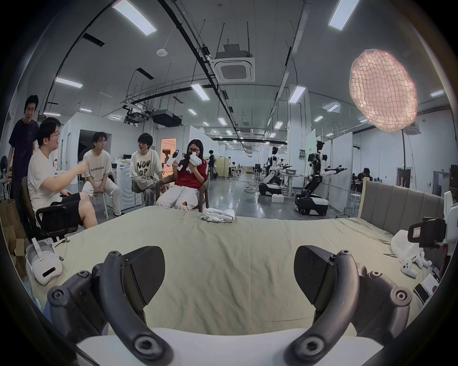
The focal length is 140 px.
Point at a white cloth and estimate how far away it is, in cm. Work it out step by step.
Position in the image: (213, 215)
Opposite edges: (203, 214), (235, 216)
Size in pixels = √((235 - 203)² + (216 - 214)²) = 32 px
Real size ≈ 22.2 cm
Distance = focal length · real size / size in pixels = 140 · 22.2 / 32 = 97.1 cm
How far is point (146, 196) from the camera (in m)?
1.491
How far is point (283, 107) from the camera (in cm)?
594.2
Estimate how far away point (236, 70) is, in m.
2.565
